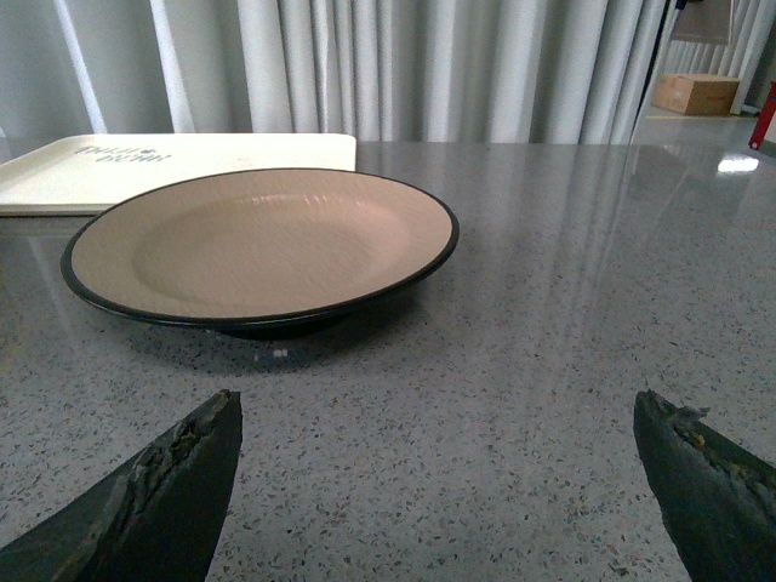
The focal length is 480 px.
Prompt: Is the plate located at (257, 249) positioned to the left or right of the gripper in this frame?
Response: left

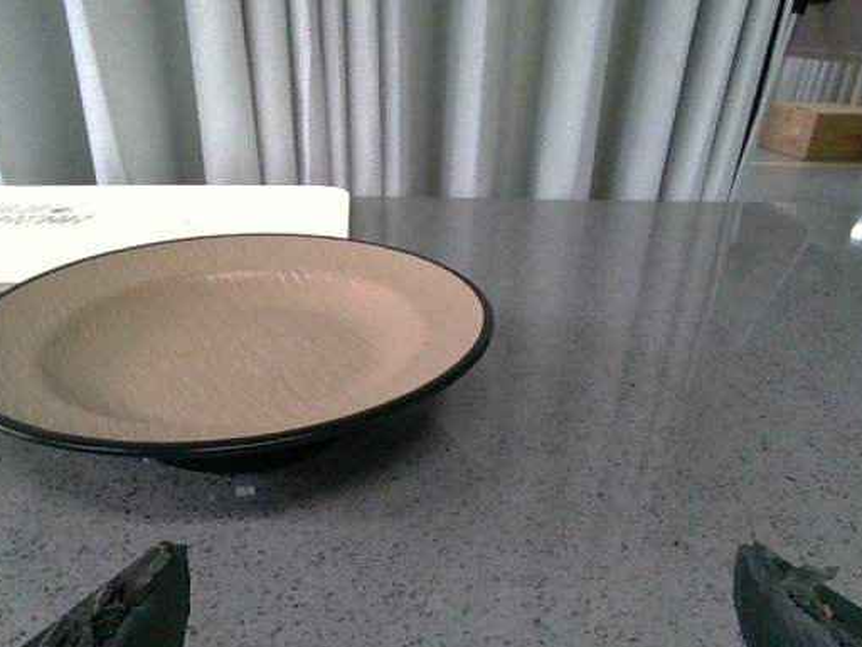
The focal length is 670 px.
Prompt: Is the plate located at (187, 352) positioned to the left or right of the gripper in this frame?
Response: left

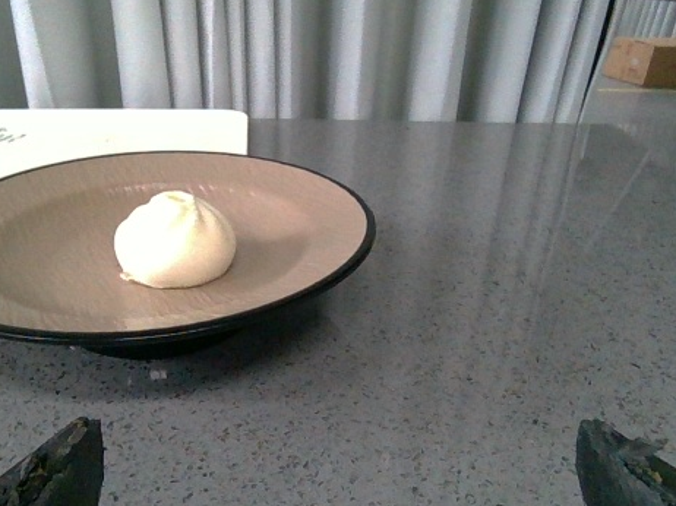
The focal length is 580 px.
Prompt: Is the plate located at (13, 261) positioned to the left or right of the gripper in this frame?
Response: left

